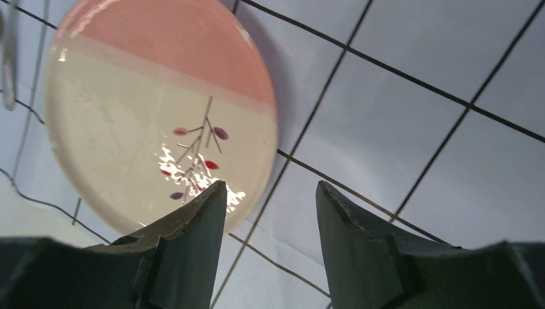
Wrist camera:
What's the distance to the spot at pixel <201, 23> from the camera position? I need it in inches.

7.8

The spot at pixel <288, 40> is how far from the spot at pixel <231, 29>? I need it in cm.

4.1

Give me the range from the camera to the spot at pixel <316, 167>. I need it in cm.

20.0

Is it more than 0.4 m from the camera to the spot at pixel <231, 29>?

No.

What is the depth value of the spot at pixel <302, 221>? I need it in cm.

21.1

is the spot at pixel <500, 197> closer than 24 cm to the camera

Yes.

